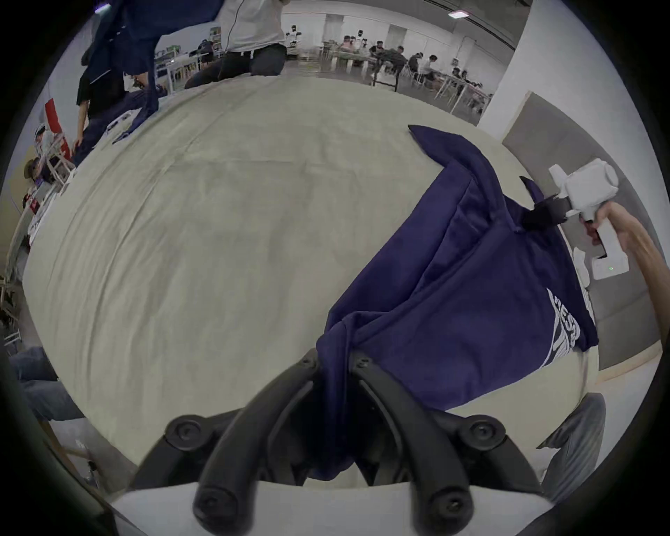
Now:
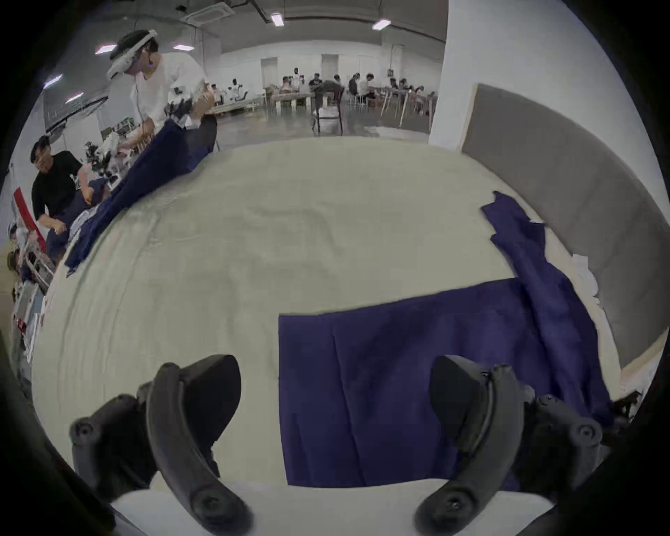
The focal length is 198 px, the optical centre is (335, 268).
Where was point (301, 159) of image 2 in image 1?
[375, 97]
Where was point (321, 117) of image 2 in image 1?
[378, 81]
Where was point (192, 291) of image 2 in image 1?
[298, 131]
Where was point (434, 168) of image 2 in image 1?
[476, 139]
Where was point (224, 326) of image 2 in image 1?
[328, 149]
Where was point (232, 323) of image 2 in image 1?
[334, 149]
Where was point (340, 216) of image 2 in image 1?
[408, 131]
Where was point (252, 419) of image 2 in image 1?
[346, 195]
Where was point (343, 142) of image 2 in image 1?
[406, 98]
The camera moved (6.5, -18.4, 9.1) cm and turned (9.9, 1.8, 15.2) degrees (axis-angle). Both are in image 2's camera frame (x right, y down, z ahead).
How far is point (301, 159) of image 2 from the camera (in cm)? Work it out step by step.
Match in image 1: (375, 97)
Lens distortion: too large to triangulate
Depth by eye ≈ 47.8 cm
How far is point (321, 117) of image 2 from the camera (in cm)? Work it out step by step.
Match in image 1: (378, 81)
Lens distortion: too large to triangulate
Depth by eye ≈ 215.5 cm
